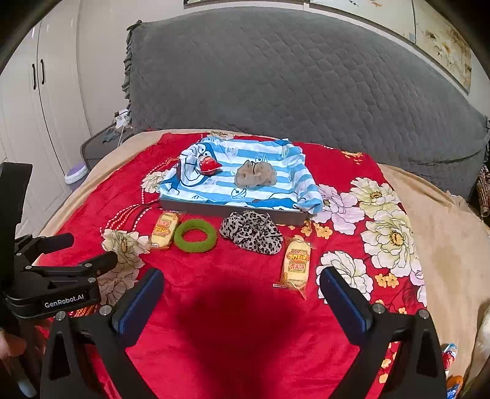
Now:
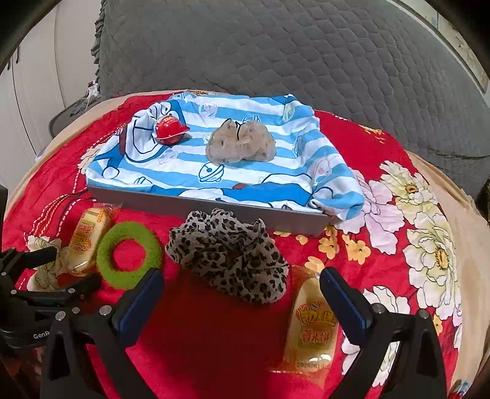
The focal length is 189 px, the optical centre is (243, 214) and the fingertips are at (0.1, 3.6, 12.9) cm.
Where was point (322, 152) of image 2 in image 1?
[303, 178]
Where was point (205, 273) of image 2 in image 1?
[242, 239]
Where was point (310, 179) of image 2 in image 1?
[296, 195]
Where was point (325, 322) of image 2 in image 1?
[301, 260]
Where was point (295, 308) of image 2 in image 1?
[285, 254]
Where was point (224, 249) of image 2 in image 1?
[250, 227]
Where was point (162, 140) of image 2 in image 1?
[203, 172]
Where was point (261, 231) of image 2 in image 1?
[268, 218]
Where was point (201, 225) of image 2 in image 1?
[238, 217]
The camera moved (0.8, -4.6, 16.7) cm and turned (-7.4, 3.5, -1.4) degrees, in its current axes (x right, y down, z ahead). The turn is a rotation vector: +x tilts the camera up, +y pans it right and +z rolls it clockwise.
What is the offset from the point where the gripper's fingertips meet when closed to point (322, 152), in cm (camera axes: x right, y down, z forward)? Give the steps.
Match in image 1: (303, 178)
Lens distortion: too large to triangulate
Depth ≈ 21.1 cm
Right of the camera ≈ 9.9 cm
Down from the camera ≈ -7.7 cm
Offset = (right, down, depth) - fingertips = (9.9, -7.7, 21.1) - (0.1, 3.6, 12.9) = (9.8, -11.3, 8.2) cm
Is that point where the fingertips would close? no
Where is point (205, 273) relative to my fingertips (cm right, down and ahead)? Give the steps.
Match in image 1: (242, 239)
Lens distortion: small
With the camera's turn undone = (242, 239) rotated by (7.4, -3.5, 1.4) degrees = (230, 214)
Parallax in y = 214 - 273 = -59 px
Pixels from centre = 214 - 214 = 0 px
Depth = (focal length × move down - pixels from centre × move ahead) / parallax = (189 × (-4.6) - 0 × 16.7) / (-59) = (-869.4 - 0) / (-59) = -869.4 / (-59) = 14.7 cm
Right of the camera ≈ -3.1 cm
Down from the camera ≈ 4.8 cm
Offset = (right, down, depth) - fingertips = (-3.1, 4.8, 14.7) - (0.1, 3.6, 12.9) = (-3.2, 1.2, 1.8) cm
Is that point where the fingertips would close? maybe
